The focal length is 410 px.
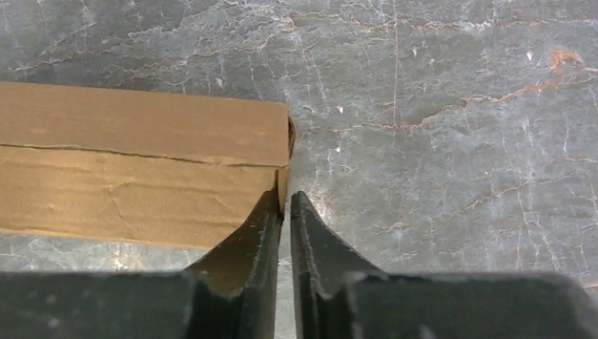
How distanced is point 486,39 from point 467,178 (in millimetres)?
86

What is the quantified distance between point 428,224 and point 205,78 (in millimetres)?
158

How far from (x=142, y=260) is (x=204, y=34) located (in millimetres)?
136

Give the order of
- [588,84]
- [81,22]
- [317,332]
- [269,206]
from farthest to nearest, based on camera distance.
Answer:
[588,84] > [81,22] > [269,206] > [317,332]

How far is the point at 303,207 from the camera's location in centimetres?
12.3

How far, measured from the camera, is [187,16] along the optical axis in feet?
0.781

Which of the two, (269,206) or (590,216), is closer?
(269,206)

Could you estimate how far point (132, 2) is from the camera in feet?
0.773

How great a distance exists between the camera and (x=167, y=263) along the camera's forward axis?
0.782 ft

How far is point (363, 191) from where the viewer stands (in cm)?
24.7

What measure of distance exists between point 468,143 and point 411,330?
9.46 inches

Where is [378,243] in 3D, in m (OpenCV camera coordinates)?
(0.047, 0.044, 0.247)

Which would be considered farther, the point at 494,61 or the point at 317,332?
the point at 494,61

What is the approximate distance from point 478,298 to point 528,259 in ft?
0.845

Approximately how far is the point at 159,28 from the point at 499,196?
8.93 inches

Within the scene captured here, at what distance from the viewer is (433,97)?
0.249 meters

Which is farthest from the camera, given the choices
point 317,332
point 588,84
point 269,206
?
point 588,84

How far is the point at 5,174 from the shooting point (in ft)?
0.471

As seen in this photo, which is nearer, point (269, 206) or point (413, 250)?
point (269, 206)

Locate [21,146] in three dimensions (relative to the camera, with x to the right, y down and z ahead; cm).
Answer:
(-9.6, -0.8, 13.9)

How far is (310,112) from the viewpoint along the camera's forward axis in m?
0.244

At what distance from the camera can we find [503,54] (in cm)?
25.3

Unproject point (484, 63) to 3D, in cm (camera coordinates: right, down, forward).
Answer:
(11.3, -6.5, 25.2)
